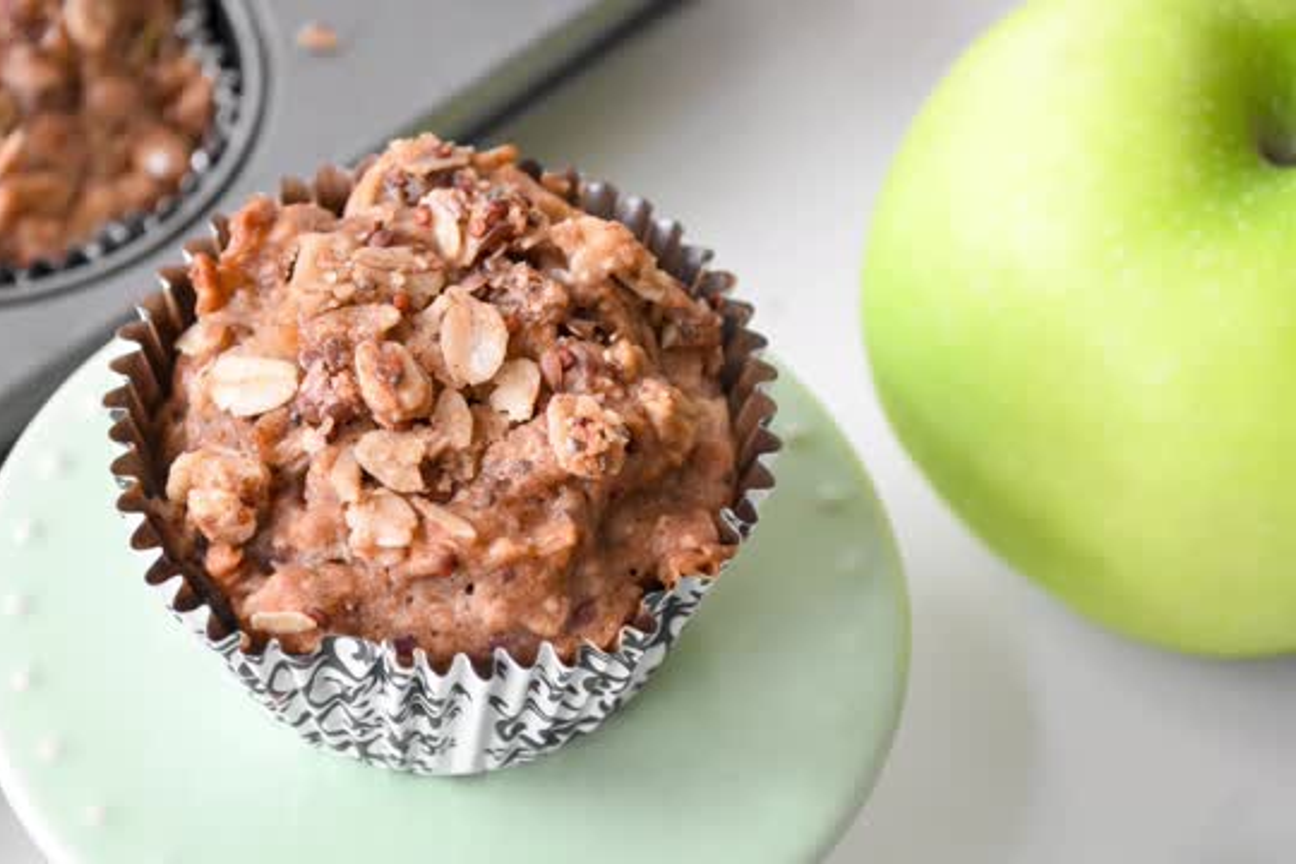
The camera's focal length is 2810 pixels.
How far should the jaws open to grab the muffin at [440, 452]?
1. 6.9 cm 2. 12.3 cm
1
How wide should I open the fingers to get around the silver foil cupcake liner at [375, 673]?
1. 6.7 cm 2. 13.0 cm
1
If you stretched a string from the silver foil cupcake liner at [375, 673] straight to the muffin at [440, 452], how long would it be?
1. 13.3 cm 2. 4.3 cm 3. 2.4 cm 4. 7.5 cm
3
